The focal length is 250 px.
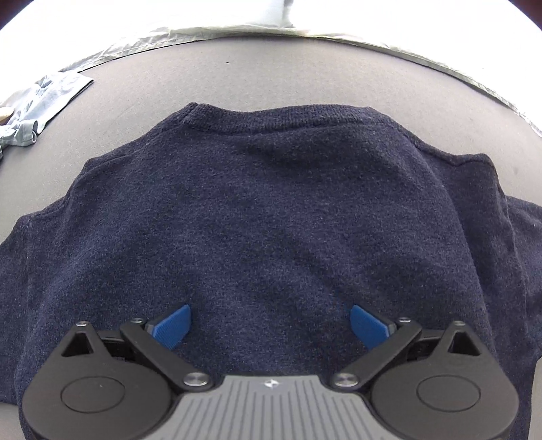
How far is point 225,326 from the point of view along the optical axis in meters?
0.135

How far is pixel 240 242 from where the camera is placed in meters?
0.150

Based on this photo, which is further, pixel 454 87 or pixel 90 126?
pixel 454 87

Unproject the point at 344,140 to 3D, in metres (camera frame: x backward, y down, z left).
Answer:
(-0.157, -0.072, -0.050)

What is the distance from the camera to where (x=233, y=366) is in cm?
12.8

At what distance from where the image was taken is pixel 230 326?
0.443 feet

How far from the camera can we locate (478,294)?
0.122m

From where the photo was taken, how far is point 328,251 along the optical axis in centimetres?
14.6

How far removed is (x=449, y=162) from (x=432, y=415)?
212 millimetres

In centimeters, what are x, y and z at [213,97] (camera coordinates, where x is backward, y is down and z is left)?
(-21.8, -14.9, 5.7)

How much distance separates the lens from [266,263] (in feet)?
0.479

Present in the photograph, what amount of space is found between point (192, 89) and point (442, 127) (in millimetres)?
288

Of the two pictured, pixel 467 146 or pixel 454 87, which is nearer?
pixel 467 146

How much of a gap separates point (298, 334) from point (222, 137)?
143 millimetres

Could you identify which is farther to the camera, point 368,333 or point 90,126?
point 90,126

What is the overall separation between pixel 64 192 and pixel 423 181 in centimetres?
31.0

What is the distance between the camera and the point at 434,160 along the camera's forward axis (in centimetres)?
17.6

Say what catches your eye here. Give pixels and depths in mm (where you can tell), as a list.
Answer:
- crumpled light blue garment (40, 101)
- navy knit sweater (271, 202): 157 mm
